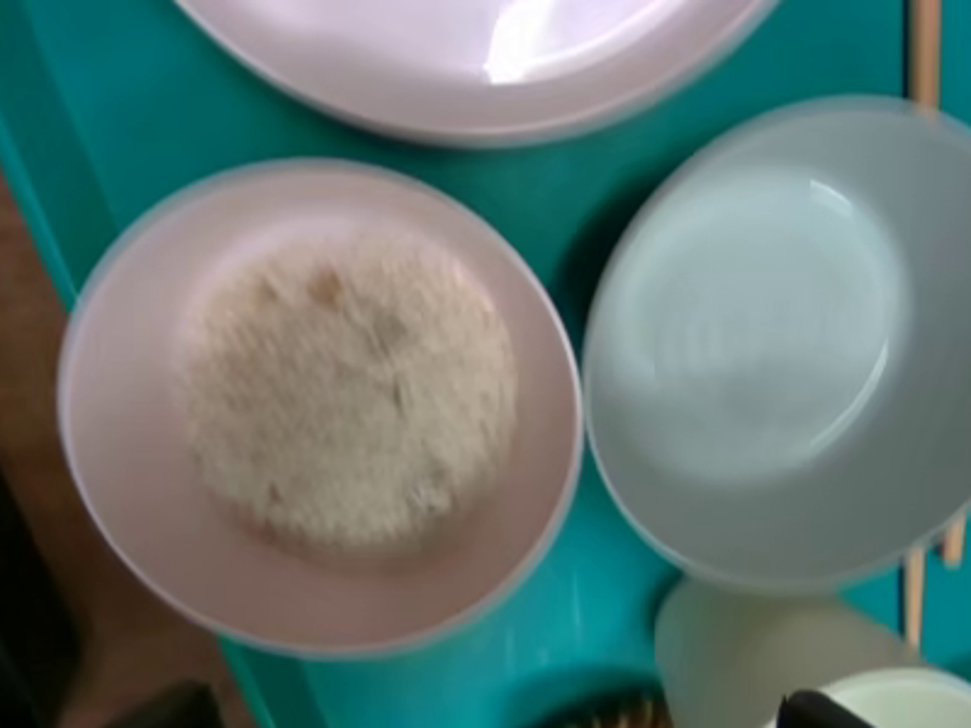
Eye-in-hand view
width of the rice in scene: 9.2 cm
